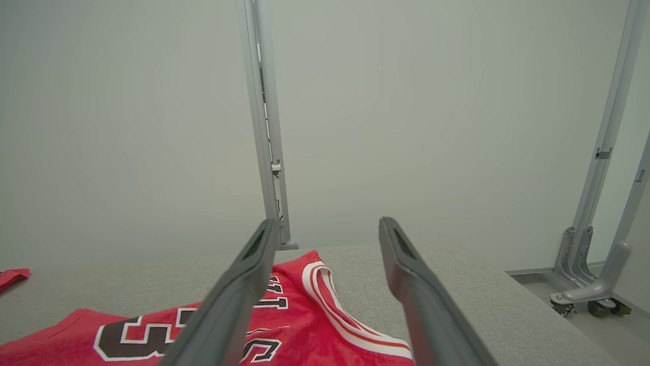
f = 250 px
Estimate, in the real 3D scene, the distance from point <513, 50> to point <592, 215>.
around 58.5 cm
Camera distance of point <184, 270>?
around 42.5 cm
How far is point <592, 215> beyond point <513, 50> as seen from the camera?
around 13.4 cm
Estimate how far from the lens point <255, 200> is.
around 72.7 cm
